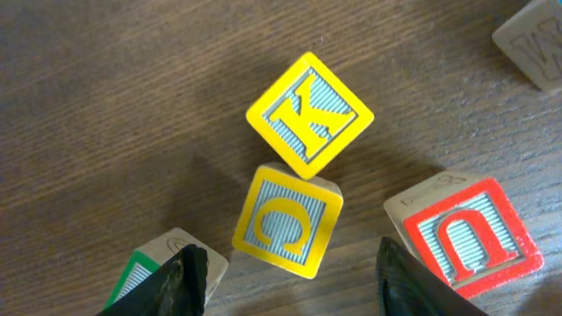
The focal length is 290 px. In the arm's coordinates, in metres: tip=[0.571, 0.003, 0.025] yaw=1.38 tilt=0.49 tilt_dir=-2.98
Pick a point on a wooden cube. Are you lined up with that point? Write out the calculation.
Wooden cube: at (457, 222)
Where the gripper would land: (278, 259)
Error right in the image: about 0.055 m
Error up in the image: about 0.016 m
Image right, in the arm's axes = (cos(yaw), sin(yaw)) = (cos(1.38), sin(1.38)) = (0.190, 0.982)
Image up, in the arm's axes = (-sin(yaw), cos(yaw)) = (-0.982, 0.190)
Move = error right * image right + error up * image up = 0.055 * (0.190, 0.982) + 0.016 * (-0.982, 0.190) = (-0.005, 0.057) m
New position = tip + move = (0.571, 0.003) + (-0.005, 0.057) = (0.566, 0.060) m
Distance to move = sqrt((-0.005)^2 + 0.057^2) = 0.057 m
Lined up (within 0.02 m)? 0.057 >= 0.02, so no
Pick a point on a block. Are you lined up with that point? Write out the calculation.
Block: at (309, 115)
Where the gripper would land: (278, 259)
Error right in the image: about 0.010 m
Error up in the image: about 0.048 m
Image right, in the arm's axes = (cos(yaw), sin(yaw)) = (cos(1.38), sin(1.38)) = (0.190, 0.982)
Image up, in the arm's axes = (-sin(yaw), cos(yaw)) = (-0.982, 0.190)
Move = error right * image right + error up * image up = 0.010 * (0.190, 0.982) + 0.048 * (-0.982, 0.190) = (-0.045, 0.019) m
New position = tip + move = (0.571, 0.003) + (-0.045, 0.019) = (0.526, 0.022) m
Distance to move = sqrt((-0.045)^2 + 0.019^2) = 0.049 m
Lined up (within 0.02 m)? 0.049 >= 0.02, so no
